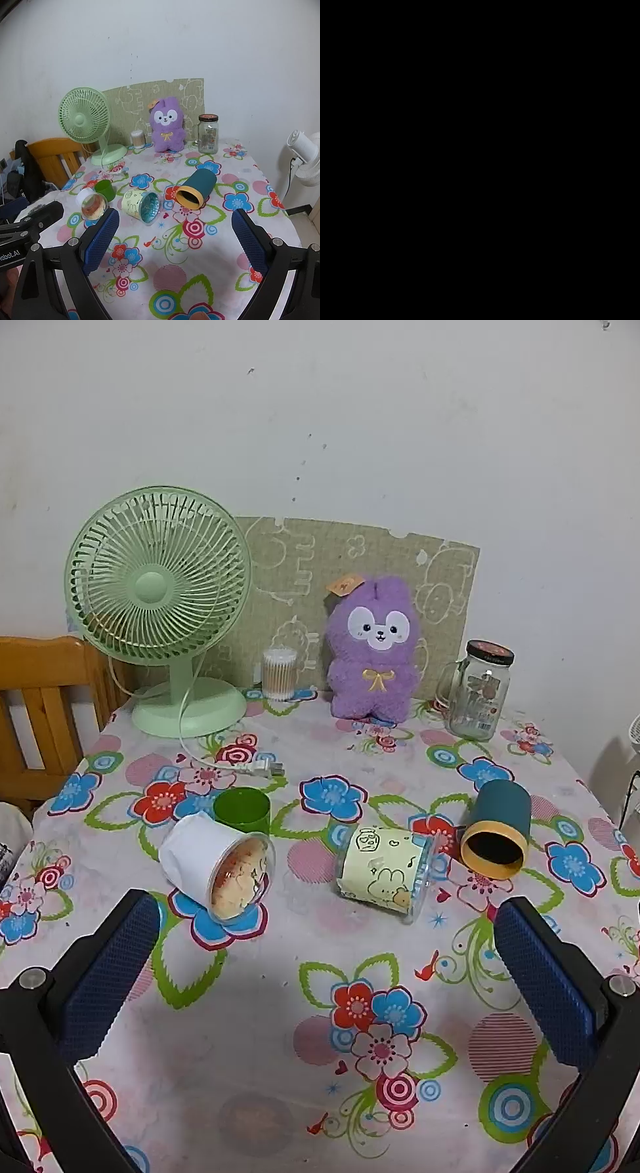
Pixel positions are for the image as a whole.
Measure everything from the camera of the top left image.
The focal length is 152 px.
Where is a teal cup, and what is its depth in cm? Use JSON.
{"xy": [197, 189], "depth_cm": 32.7}
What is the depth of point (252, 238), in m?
0.078
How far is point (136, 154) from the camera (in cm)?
62.5
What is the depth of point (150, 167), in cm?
52.5
